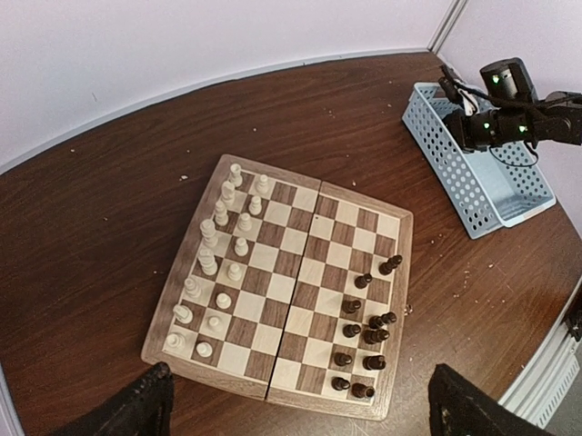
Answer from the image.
The board located at (318,235) is at a depth of 383 mm.
The left/right displacement of the board located at (318,235) relative to the tool tip is 20 mm right.
